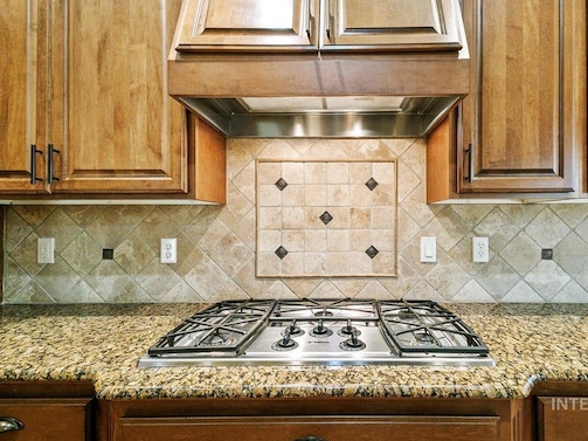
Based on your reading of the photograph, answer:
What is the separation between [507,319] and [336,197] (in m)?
0.84

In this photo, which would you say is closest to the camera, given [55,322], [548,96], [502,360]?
[502,360]

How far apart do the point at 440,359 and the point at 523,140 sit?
799mm

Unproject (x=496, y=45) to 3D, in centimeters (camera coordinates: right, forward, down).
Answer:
(70, 119, -60)

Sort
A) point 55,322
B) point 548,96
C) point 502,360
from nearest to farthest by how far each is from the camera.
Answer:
point 502,360, point 548,96, point 55,322

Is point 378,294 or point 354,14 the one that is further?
point 378,294

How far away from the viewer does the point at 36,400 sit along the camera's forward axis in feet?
3.30

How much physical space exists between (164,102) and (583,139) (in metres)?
1.46

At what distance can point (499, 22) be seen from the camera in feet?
3.91

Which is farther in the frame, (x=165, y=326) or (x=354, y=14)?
(x=165, y=326)

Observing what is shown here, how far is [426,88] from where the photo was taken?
3.27 ft

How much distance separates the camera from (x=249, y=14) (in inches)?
42.3

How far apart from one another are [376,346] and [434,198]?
0.71 m

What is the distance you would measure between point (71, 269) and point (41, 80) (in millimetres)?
823

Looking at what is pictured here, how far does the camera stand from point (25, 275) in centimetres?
173

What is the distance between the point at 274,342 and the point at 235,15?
3.24 feet

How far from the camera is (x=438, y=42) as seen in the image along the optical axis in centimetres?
98

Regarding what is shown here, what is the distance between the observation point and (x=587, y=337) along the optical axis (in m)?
1.10

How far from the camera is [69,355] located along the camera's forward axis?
1081 mm

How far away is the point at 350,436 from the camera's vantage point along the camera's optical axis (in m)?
0.90

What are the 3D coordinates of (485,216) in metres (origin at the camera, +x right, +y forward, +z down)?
(0.87, 1.57, -0.02)

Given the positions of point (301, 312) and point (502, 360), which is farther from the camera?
point (301, 312)

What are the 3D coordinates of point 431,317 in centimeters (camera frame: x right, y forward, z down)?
(52, 132, 36)
